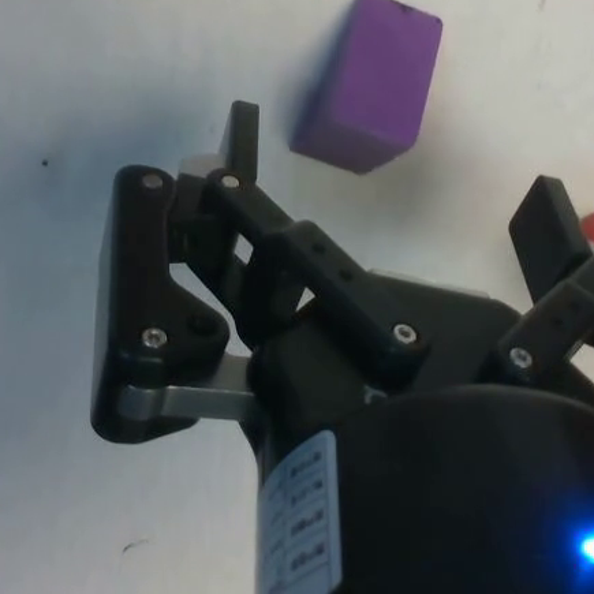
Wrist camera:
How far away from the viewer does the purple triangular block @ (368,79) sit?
The purple triangular block @ (368,79) sits about 24.5cm away.
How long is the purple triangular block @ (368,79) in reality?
Approximately 5.7cm.
